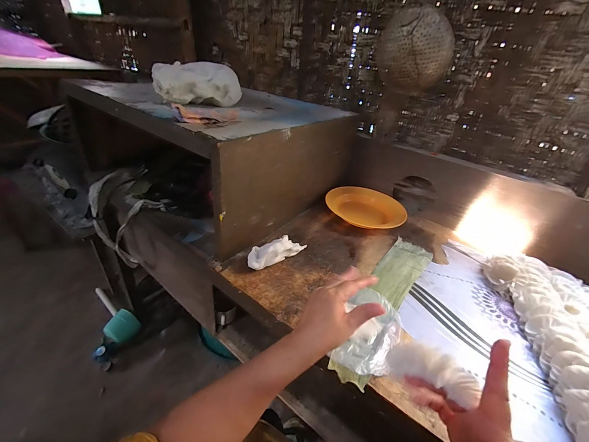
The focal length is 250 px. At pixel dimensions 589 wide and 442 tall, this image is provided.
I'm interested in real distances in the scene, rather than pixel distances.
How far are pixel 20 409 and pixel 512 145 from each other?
1.756 metres

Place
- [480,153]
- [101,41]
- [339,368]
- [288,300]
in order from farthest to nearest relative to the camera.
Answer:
[101,41]
[480,153]
[288,300]
[339,368]

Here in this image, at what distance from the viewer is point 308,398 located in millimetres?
575

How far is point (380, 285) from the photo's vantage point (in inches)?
19.91

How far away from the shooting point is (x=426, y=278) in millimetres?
532

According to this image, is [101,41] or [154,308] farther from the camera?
[101,41]

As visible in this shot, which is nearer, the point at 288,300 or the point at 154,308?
the point at 288,300

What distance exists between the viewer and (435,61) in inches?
23.83

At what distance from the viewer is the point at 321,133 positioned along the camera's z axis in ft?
1.962

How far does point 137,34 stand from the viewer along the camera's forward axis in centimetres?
145.4

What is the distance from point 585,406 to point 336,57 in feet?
3.343

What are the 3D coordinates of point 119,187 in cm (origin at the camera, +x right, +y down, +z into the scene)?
(-47.5, -9.1, 69.3)

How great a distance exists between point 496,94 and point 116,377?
5.204 feet

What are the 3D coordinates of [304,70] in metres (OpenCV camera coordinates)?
(0.038, -0.586, 0.990)

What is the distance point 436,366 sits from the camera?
0.811 feet

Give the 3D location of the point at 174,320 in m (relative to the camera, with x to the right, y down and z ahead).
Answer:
(-0.564, 0.464, 1.193)

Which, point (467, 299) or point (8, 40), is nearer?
point (467, 299)

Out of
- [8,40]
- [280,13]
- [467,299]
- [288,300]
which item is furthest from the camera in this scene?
[8,40]

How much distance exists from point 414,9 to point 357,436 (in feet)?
3.073

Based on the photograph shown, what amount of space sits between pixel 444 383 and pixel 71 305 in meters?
1.580

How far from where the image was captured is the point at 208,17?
1095 mm

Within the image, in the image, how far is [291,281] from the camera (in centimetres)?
48.3

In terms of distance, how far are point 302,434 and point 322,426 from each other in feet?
1.356
